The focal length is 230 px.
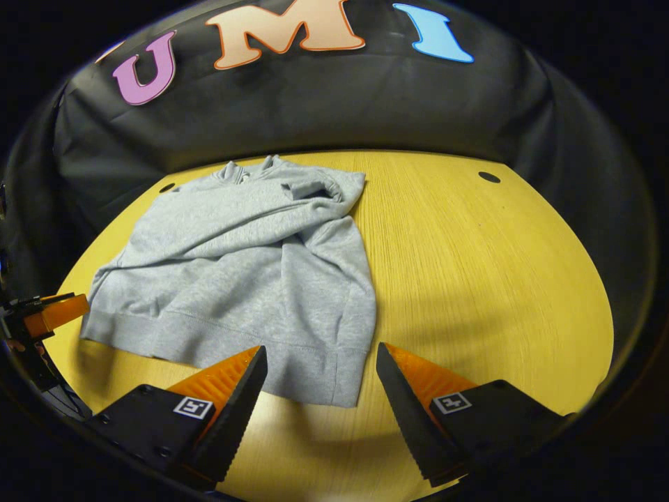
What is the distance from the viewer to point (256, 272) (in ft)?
0.743

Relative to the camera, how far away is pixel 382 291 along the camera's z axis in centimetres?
20.9

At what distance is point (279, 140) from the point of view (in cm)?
50.7

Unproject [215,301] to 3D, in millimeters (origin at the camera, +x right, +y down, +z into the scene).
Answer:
(-117, 56, 193)

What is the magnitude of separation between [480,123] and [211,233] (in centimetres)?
68.4

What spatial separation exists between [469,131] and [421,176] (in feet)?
0.914

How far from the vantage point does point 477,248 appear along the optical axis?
24.2 centimetres

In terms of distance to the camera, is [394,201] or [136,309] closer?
[136,309]

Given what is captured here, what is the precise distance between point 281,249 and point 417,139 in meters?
0.486

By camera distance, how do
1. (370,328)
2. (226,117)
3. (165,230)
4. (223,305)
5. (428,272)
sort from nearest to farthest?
(370,328) < (223,305) < (428,272) < (165,230) < (226,117)

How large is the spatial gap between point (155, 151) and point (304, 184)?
611mm

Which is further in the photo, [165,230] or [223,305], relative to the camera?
[165,230]

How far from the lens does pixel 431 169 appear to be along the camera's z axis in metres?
0.423

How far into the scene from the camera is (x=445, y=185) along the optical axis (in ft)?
1.201

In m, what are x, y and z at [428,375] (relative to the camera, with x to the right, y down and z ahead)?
(0.051, 0.074, 0.094)

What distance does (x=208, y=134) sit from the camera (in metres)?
0.469

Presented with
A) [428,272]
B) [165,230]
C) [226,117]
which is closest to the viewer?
[428,272]

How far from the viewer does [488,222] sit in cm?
28.1

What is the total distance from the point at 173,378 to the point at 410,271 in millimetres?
274

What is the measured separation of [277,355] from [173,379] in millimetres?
118

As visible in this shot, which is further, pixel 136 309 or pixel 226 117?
pixel 226 117

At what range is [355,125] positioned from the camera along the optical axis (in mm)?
473

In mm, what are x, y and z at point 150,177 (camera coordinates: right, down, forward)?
(-615, -293, 527)
